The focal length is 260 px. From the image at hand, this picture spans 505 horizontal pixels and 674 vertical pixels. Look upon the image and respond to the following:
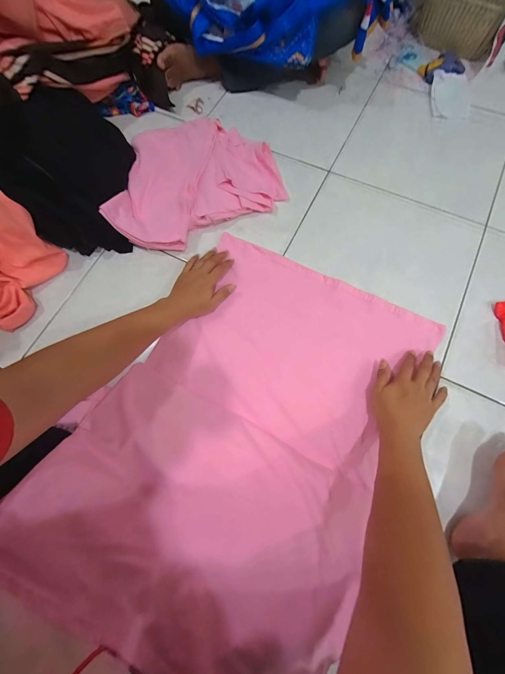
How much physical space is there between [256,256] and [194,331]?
0.735 feet

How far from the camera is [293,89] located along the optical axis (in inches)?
31.85

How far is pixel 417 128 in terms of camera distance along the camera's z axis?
2.424ft

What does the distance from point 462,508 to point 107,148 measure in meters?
1.090

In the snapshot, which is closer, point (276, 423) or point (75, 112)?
point (276, 423)

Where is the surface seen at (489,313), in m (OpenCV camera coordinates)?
(0.510, -0.050, 0.551)

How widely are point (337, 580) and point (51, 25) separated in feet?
3.911

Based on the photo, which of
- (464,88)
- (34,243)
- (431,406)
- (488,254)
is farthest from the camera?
(464,88)

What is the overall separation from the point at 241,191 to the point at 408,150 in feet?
1.673

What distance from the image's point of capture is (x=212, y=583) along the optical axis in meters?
0.389

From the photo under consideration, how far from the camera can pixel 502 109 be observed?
29.73 inches

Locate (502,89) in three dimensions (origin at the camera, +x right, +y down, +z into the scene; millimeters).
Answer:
(759, -751, 776)

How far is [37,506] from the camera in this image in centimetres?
33.8

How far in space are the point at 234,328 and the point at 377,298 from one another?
322 mm

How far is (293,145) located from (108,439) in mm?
925

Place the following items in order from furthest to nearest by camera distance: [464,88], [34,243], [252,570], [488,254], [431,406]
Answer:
[464,88]
[488,254]
[34,243]
[431,406]
[252,570]

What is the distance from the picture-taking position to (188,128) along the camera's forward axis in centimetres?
66.2

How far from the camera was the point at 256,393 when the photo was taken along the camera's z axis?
51.7cm

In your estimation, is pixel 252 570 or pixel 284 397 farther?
pixel 284 397

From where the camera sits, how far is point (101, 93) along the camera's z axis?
27.10 inches

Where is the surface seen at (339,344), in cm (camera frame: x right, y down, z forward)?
(18.7, 1.5, 55.1)

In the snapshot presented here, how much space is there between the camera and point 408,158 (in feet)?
2.352

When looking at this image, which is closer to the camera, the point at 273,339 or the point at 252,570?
the point at 252,570
